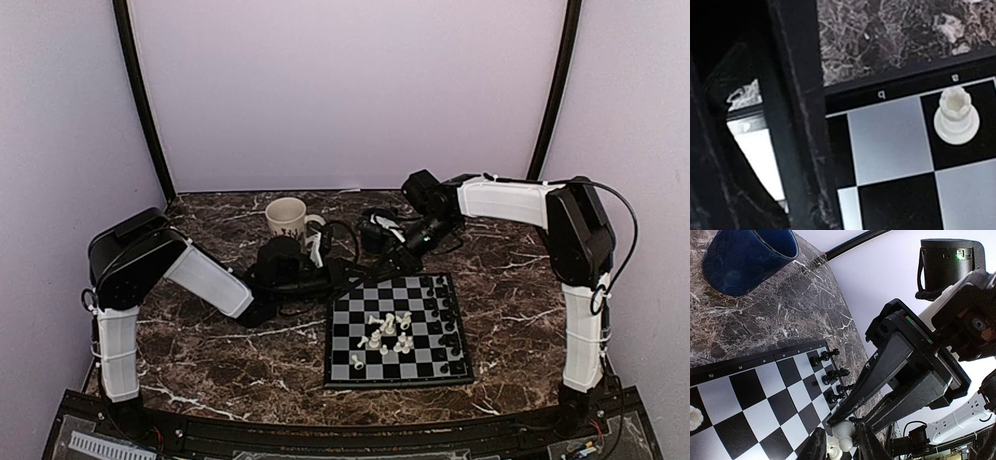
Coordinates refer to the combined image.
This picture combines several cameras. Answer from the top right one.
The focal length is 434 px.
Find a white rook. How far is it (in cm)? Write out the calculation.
Position in the image: (956, 118)
Edges: (945, 88), (963, 144)
Size in the image = √((963 - 945)² + (144 - 88)²) = 59 px
Actual size ≈ 2.3 cm
Distance = focal length × actual size / size in the image = 434 × 2.3 / 59 = 16.9 cm
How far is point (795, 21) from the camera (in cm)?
9.8
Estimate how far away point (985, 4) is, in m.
0.187
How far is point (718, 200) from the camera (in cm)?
6.9
